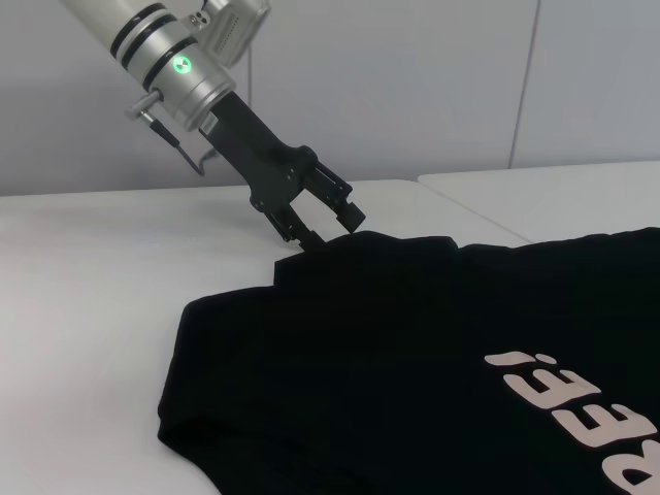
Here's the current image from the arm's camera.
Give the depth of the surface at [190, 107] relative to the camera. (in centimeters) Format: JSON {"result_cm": 52.4}
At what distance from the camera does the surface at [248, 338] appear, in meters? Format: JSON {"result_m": 0.423}
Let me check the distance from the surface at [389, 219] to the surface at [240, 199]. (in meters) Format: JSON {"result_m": 0.179}
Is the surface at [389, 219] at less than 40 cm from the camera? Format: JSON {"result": false}
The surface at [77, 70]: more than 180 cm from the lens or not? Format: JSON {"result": false}
